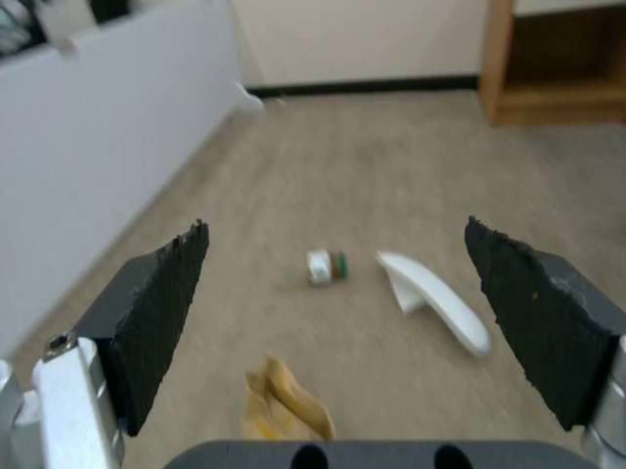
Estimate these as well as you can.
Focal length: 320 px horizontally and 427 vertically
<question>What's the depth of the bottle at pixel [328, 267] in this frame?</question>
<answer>~72 cm</answer>
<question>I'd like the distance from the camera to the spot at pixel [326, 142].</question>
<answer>~123 cm</answer>
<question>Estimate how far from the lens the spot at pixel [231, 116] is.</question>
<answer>~154 cm</answer>
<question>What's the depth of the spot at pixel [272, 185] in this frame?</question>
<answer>~108 cm</answer>
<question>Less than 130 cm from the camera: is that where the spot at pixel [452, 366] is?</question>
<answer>yep</answer>
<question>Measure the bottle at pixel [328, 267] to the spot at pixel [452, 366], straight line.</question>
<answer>~29 cm</answer>
